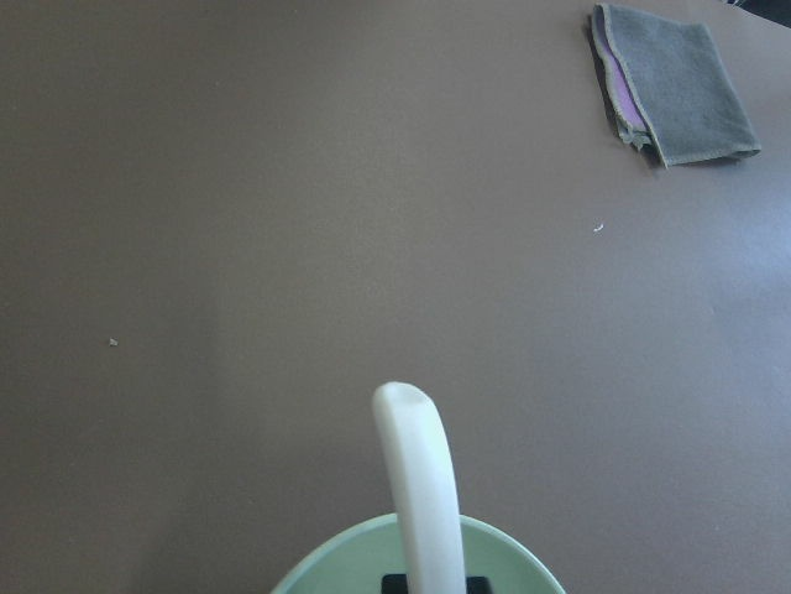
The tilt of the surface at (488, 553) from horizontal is 50°.
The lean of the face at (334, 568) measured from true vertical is 49°.
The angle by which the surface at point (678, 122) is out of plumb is 87°.
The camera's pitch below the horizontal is 60°.
